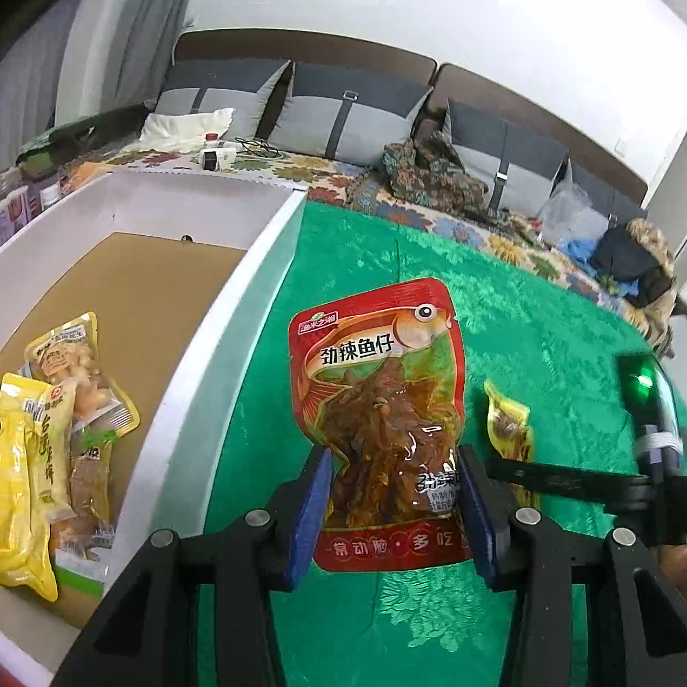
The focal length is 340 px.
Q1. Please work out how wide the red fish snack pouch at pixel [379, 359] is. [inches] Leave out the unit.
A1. 2.5

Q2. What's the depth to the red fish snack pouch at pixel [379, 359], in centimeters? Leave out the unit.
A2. 13.4

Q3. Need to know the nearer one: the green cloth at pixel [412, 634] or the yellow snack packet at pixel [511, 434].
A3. green cloth

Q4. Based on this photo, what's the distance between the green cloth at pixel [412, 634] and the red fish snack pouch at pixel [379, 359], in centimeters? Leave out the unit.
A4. 18.9

